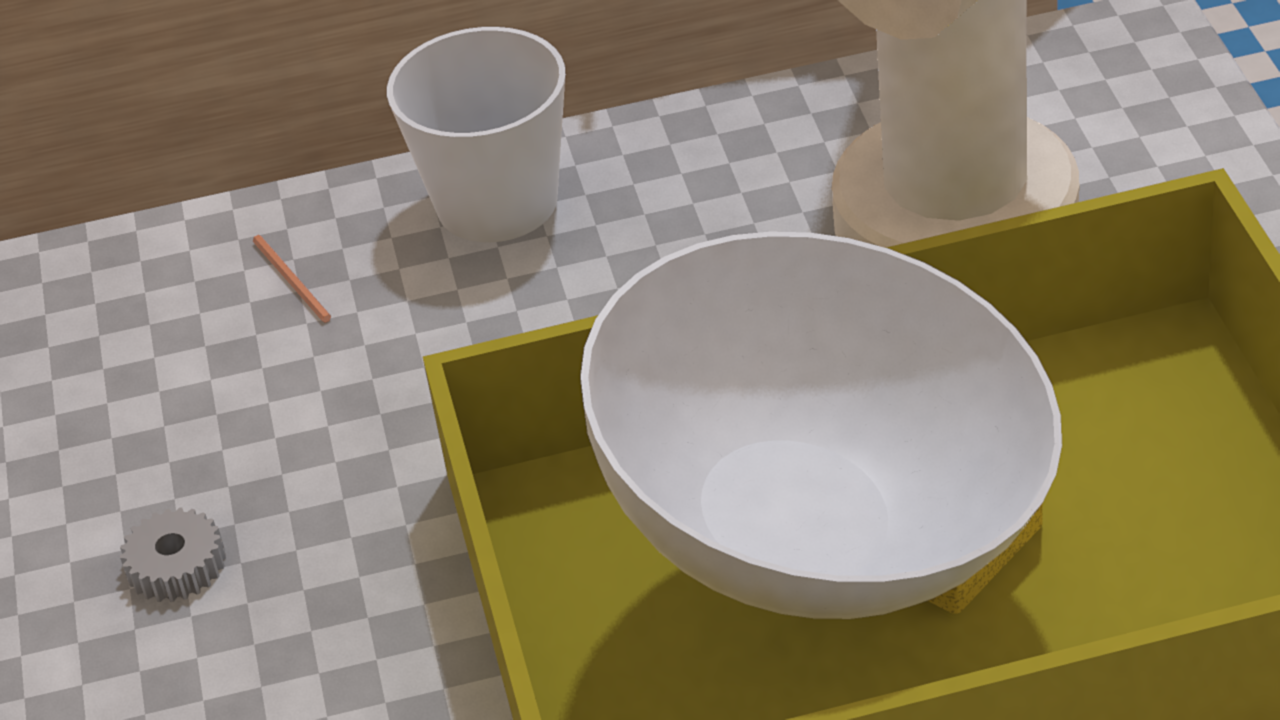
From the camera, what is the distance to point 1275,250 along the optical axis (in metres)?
1.234

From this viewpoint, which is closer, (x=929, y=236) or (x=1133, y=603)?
(x=1133, y=603)

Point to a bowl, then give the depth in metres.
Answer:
(817, 422), 1.208 metres

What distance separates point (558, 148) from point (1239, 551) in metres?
0.406

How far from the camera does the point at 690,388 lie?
119.5 cm

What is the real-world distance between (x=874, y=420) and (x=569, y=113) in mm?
621

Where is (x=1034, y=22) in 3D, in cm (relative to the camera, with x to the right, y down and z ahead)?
(21.4, -18.3, 150.0)

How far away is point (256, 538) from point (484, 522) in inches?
6.24

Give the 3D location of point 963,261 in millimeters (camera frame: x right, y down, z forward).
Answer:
(148, -45, 1269)

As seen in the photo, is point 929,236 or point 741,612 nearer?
point 741,612

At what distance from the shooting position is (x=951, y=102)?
128.4 cm

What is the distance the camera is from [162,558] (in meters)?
1.248

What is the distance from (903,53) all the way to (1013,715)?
0.341 meters

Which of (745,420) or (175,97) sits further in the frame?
(175,97)

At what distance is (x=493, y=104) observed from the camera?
1431 mm

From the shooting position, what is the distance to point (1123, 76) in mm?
1457

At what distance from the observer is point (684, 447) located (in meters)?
1.186

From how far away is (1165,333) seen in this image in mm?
1306
